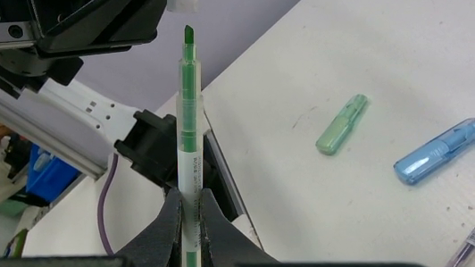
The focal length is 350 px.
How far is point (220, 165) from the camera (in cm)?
54.5
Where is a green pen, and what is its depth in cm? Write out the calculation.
Pixel: (329, 143)
Edge pixels: (322, 152), (364, 95)
Size in the image = √((364 − 322)² + (152 − 95)²) = 71 px
Actual size ≈ 8.7 cm
Depth = focal length × actual size ÷ size in the image = 350 × 8.7 ÷ 71 = 42.9 cm
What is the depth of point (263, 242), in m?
0.417
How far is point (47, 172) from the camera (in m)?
1.009
